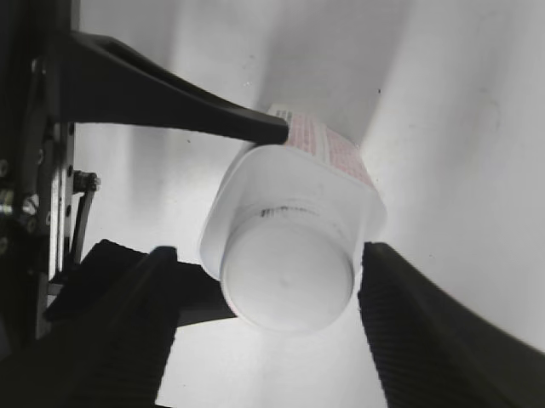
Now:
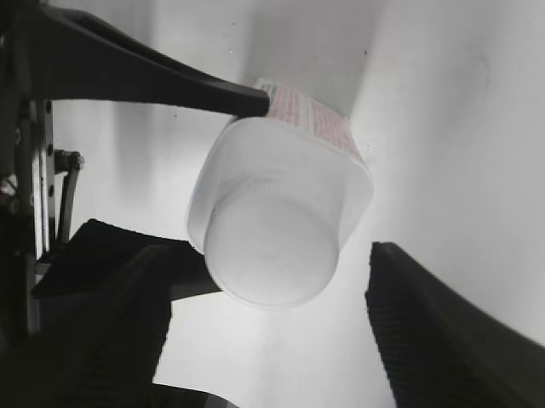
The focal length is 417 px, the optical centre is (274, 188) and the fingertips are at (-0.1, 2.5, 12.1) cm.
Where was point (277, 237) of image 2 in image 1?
[293, 265]
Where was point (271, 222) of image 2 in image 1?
[287, 250]
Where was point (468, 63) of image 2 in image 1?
[480, 106]
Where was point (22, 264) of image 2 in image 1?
[35, 285]
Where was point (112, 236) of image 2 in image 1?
[123, 257]
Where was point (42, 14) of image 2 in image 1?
[73, 40]
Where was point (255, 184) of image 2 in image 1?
[273, 211]
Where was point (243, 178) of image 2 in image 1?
[260, 204]
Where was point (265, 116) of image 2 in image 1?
[283, 144]
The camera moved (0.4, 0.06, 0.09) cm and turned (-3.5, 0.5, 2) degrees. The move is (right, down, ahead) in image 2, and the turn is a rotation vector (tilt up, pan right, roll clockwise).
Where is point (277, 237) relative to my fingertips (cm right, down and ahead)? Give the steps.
Match in image 1: (293, 265)
Lens distortion: small
With the camera's turn undone = (293, 265) rotated by (3.5, -0.5, -2) degrees = (291, 238)
Parallax in x = 291 - 277 = 14 px
Pixels from centre = 291 - 274 = 17 px
Depth = (focal length * move right - pixels from centre * move ahead) / parallax = (417 * 0.4 - 17 * 0.09) / 14 = (166.8 - 1.53) / 14 = 165.27 / 14 = 11.8 cm
Right of the camera = (x - centre x) * depth / focal length = (277 - 274) * 11.8 / 417 = 0.1 cm
Down from the camera = (y - centre y) * depth / focal length = (237 - 188) * 11.8 / 417 = 1.4 cm
Offset = (right, down, depth) - fingertips = (0.1, 1.4, 11.8) - (-0.1, 2.5, 12.1) = (0.2, -1.1, -0.3) cm
Between the fingers? maybe
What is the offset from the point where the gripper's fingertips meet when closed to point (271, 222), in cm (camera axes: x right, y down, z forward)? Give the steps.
Match in image 1: (287, 250)
Lens distortion: small
With the camera's turn undone = (287, 250) rotated by (3.5, -0.5, -2) degrees = (285, 224)
Parallax in x = 285 - 271 = 14 px
Pixels from centre = 285 - 274 = 11 px
Depth = (focal length * move right - pixels from centre * move ahead) / parallax = (417 * 0.4 - 11 * 0.09) / 14 = (166.8 - 0.99) / 14 = 165.81 / 14 = 11.8 cm
Right of the camera = (x - centre x) * depth / focal length = (271 - 274) * 11.8 / 417 = -0.1 cm
Down from the camera = (y - centre y) * depth / focal length = (222 - 188) * 11.8 / 417 = 1.0 cm
Offset = (right, down, depth) - fingertips = (-0.1, 1.0, 11.8) - (-0.1, 2.5, 12.1) = (0.0, -1.5, -0.3) cm
Between the fingers? maybe
